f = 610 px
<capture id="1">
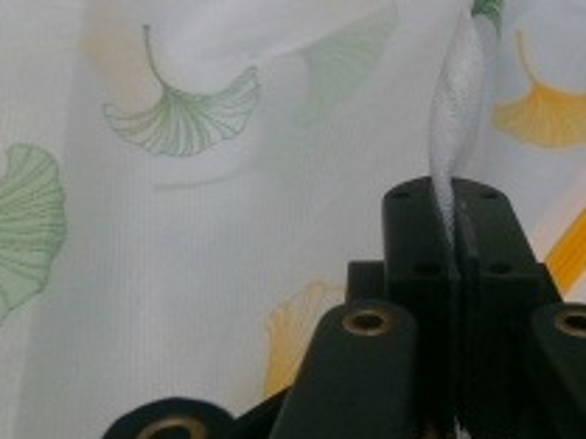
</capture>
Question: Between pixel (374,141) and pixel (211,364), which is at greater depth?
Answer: Pixel (374,141), I'd say.

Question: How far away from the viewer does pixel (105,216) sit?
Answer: It's roughly 0.188 m from the lens.

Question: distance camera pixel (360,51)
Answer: Estimated at 0.217 m.

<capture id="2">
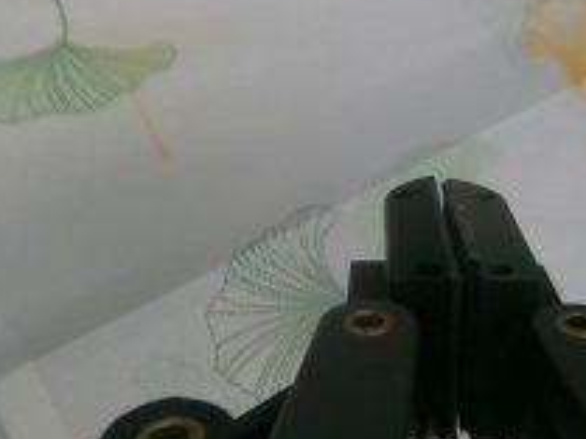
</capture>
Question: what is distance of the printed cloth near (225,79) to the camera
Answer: 0.194 m, roughly.

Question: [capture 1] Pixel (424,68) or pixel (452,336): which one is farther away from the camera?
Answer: Looks like pixel (424,68).

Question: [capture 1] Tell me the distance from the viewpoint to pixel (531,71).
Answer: Close to 0.212 m.

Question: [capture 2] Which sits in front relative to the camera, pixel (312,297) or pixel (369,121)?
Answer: Pixel (312,297) is nearer.

